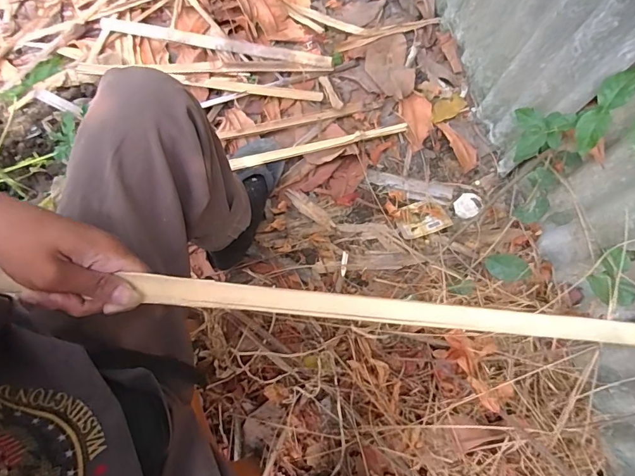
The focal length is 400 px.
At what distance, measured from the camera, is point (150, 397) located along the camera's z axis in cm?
43.3

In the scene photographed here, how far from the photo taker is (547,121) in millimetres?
680

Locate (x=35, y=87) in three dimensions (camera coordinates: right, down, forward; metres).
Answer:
(-0.677, -0.362, 0.917)

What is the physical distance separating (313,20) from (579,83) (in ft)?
2.117

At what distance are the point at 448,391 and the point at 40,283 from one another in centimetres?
67.0

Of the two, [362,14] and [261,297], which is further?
[362,14]

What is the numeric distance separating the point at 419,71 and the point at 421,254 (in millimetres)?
450

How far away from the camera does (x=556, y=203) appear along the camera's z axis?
0.774 m

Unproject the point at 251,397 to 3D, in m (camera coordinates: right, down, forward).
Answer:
(-0.124, 0.299, 0.735)

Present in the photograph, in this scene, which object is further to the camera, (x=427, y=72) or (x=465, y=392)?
(x=427, y=72)

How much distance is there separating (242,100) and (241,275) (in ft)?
1.416

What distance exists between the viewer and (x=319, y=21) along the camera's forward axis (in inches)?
40.69

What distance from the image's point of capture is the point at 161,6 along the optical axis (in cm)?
103.5

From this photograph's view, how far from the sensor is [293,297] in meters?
0.316

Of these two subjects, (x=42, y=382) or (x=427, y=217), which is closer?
(x=42, y=382)

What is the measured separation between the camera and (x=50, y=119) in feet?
2.756

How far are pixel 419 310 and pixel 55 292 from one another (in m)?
0.277

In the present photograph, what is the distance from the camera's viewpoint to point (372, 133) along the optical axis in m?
0.889

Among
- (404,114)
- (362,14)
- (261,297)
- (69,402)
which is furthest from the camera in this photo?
(362,14)

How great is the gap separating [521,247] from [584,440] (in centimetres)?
35.3

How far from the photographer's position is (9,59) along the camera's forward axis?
3.132 ft

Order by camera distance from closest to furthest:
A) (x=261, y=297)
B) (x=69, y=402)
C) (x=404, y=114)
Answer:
(x=261, y=297) → (x=69, y=402) → (x=404, y=114)

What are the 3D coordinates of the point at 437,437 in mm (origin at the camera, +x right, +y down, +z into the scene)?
(208, 346, 701)
